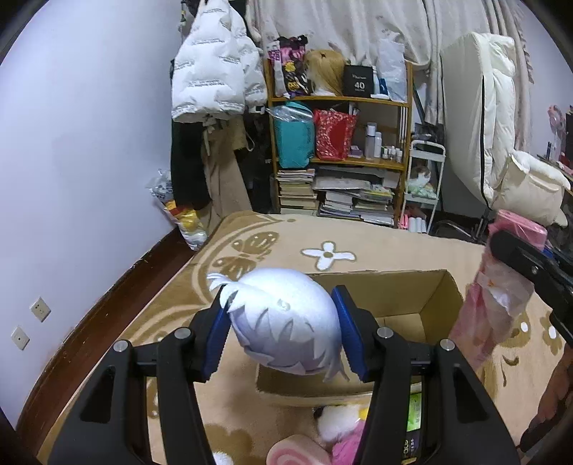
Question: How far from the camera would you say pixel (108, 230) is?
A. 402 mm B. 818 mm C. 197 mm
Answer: B

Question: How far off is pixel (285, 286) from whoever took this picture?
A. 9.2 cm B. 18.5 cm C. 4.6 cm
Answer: A

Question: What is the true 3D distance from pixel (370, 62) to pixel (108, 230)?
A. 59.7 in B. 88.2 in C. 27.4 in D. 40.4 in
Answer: A

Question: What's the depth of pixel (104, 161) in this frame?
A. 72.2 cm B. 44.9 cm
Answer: A

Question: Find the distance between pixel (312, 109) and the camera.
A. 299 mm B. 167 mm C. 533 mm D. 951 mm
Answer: D

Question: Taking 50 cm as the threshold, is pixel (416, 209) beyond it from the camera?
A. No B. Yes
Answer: B

